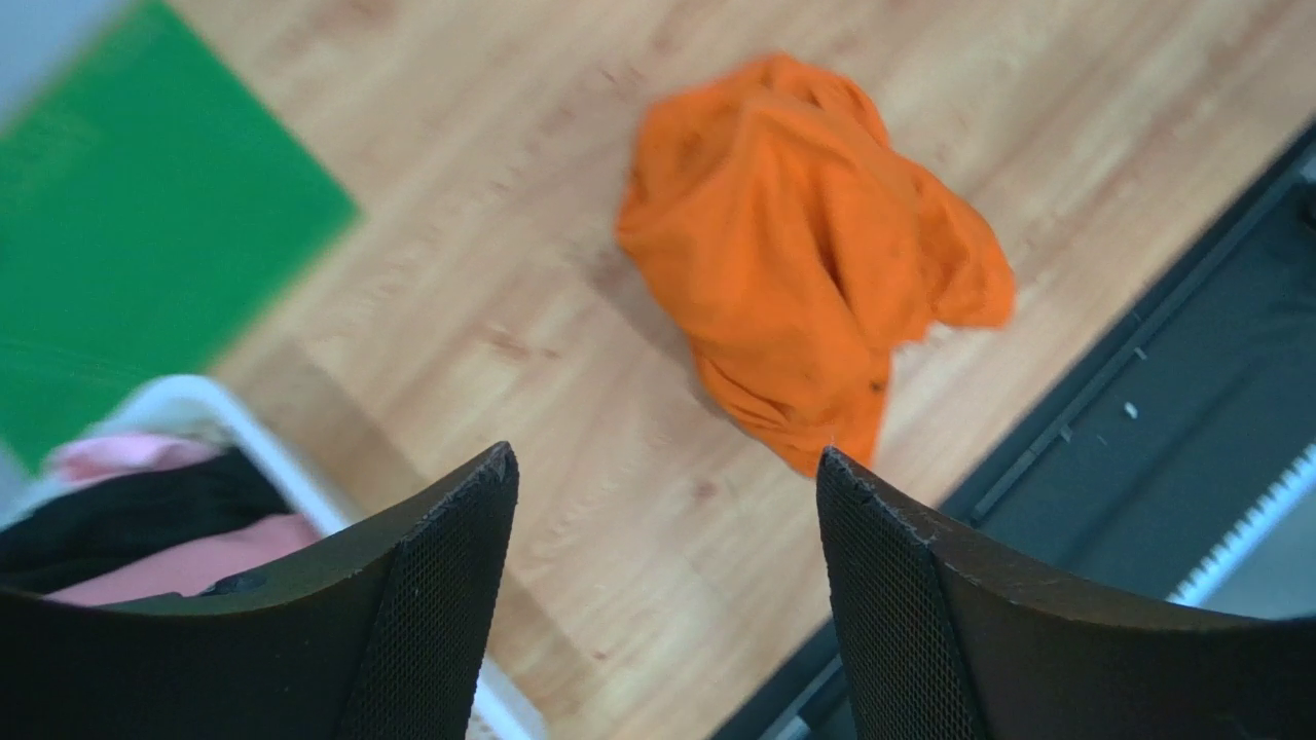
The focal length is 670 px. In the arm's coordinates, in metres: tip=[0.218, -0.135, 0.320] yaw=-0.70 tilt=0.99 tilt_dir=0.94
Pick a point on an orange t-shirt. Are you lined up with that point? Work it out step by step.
Orange t-shirt: at (804, 247)
Spot straight below the gripper: (717, 457)
Error right in the image: about 0.052 m
Error up in the image: about 0.117 m
Image right, in the arm's axes = (cos(yaw), sin(yaw)) = (cos(-0.70), sin(-0.70)) = (0.765, -0.644)
Image up, in the arm's axes = (-sin(yaw), cos(yaw)) = (0.644, 0.765)
Move = error right * image right + error up * image up = 0.052 * (0.765, -0.644) + 0.117 * (0.644, 0.765) = (0.115, 0.056) m
Target = tip + move = (0.218, -0.135) + (0.115, 0.056) = (0.333, -0.079) m
Distance to move = sqrt(0.115^2 + 0.056^2) = 0.128 m
Lined up (within 0.02 m)? 0.128 >= 0.02, so no
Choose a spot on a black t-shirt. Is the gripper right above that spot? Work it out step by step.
Black t-shirt: at (140, 517)
Spot straight below the gripper: (717, 457)
Error right in the image: about -0.309 m
Error up in the image: about -0.035 m
Image right, in the arm's axes = (cos(yaw), sin(yaw)) = (cos(-0.70), sin(-0.70)) = (0.765, -0.644)
Image up, in the arm's axes = (-sin(yaw), cos(yaw)) = (0.644, 0.765)
Move = error right * image right + error up * image up = -0.309 * (0.765, -0.644) + (-0.035) * (0.644, 0.765) = (-0.259, 0.172) m
Target = tip + move = (0.218, -0.135) + (-0.259, 0.172) = (-0.041, 0.037) m
Distance to move = sqrt((-0.259)^2 + 0.172^2) = 0.311 m
Lined up (within 0.02 m)? 0.311 >= 0.02, so no
